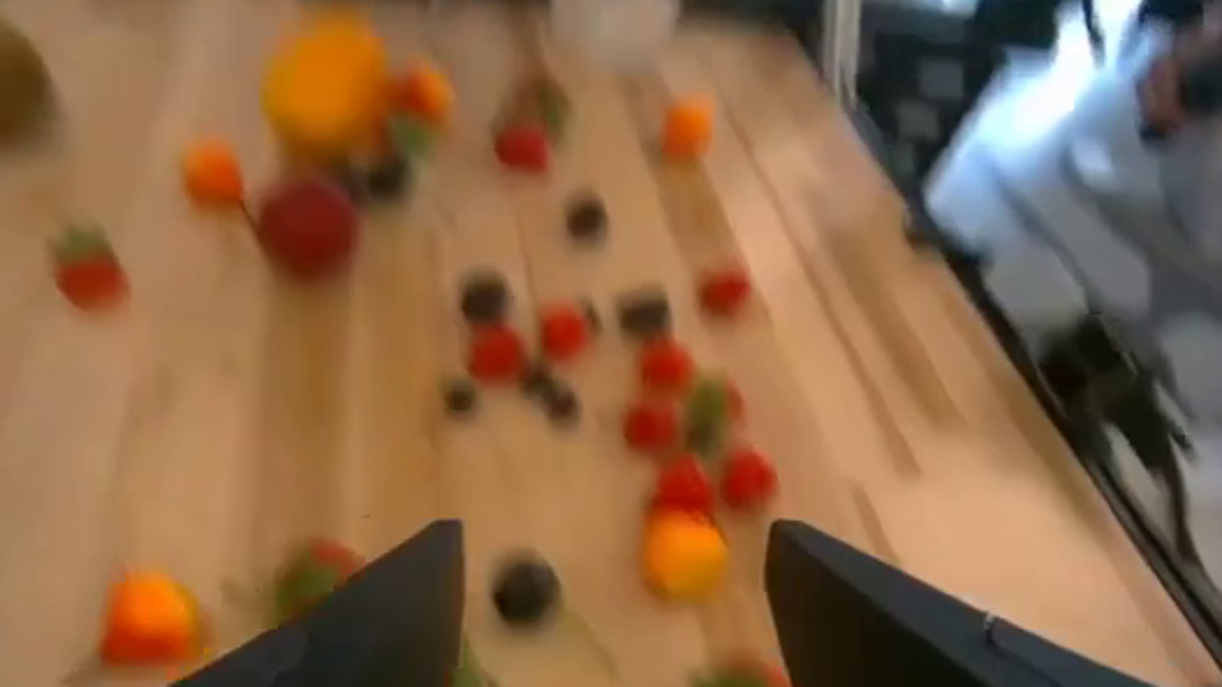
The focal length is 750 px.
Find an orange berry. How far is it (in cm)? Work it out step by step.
Location: (214, 172)
Endpoints: (212, 142), (212, 204)
Span in pixels = 204 - 142 = 62 px
Actual span ~ 3.0 cm
Distance from the camera = focal length * actual span / span in pixels = 750 * 3.0 / 62 = 36.3 cm
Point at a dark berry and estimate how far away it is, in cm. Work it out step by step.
Location: (526, 581)
Endpoints: (500, 615), (550, 566)
Span in pixels = sqrt((550 - 500)**2 + (615 - 566)**2) = 70 px
Actual span ~ 2.4 cm
Distance from the camera = focal length * actual span / span in pixels = 750 * 2.4 / 70 = 25.7 cm
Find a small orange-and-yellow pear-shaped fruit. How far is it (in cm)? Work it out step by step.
Location: (686, 553)
Endpoints: (686, 512), (686, 600)
Span in pixels = 600 - 512 = 88 px
Actual span ~ 3.3 cm
Distance from the camera = focal length * actual span / span in pixels = 750 * 3.3 / 88 = 28.1 cm
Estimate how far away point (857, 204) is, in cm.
49.4
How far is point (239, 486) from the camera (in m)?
0.284
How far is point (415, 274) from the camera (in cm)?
37.4
